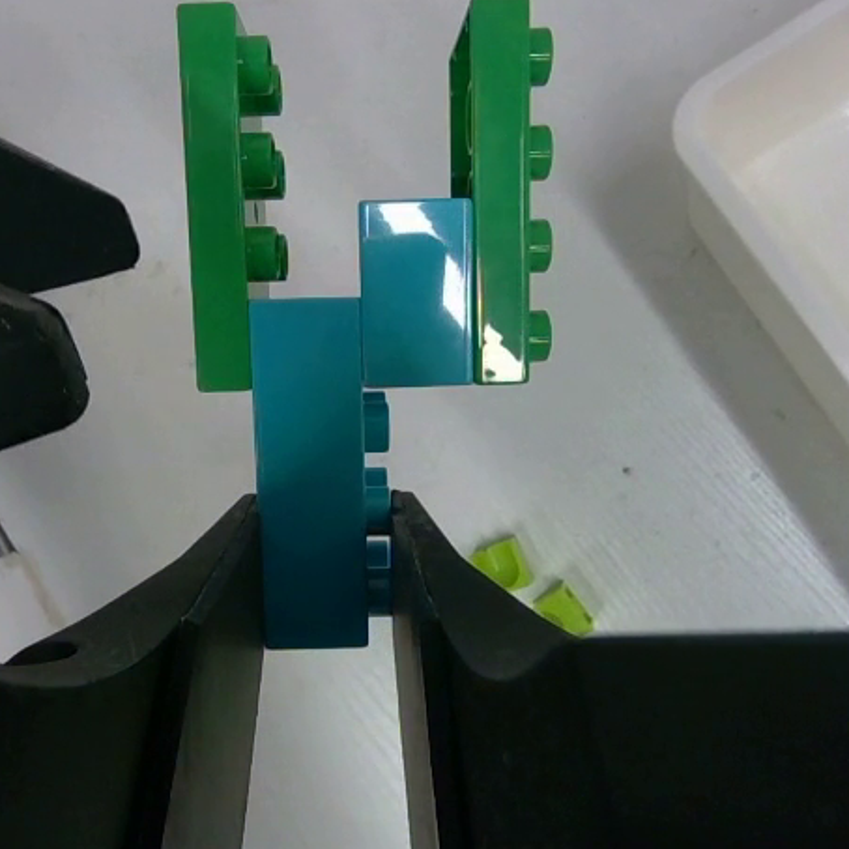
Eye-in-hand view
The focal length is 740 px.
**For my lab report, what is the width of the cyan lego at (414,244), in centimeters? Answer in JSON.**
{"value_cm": 1.8}

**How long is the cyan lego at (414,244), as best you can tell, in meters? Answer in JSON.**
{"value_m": 0.031}

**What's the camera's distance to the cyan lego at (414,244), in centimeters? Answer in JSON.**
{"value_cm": 12.2}

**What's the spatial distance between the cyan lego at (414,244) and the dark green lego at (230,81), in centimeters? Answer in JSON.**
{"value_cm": 3.9}

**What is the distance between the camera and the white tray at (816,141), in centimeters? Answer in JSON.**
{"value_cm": 22.4}

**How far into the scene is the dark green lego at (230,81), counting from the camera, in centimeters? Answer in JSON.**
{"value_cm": 11.8}

